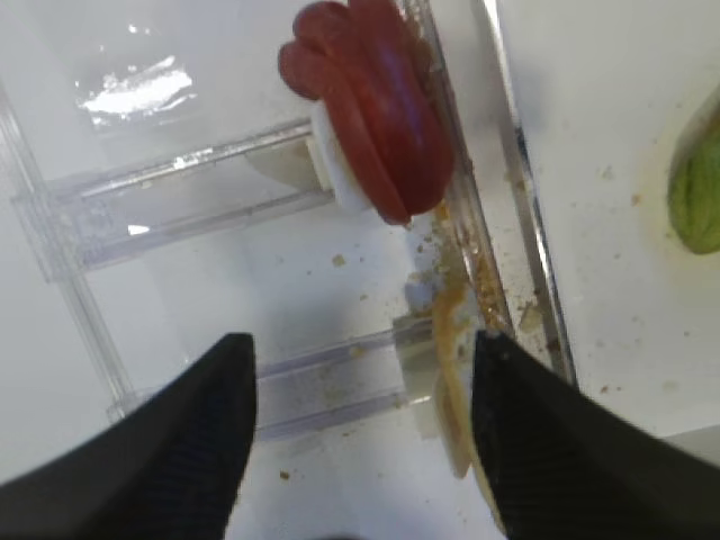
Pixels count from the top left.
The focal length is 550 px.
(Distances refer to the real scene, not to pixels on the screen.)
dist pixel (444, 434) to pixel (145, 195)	15.4 centimeters
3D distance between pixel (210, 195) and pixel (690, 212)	19.5 centimeters
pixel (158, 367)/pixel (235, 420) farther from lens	Pixel (158, 367)
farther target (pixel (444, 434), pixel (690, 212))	Pixel (690, 212)
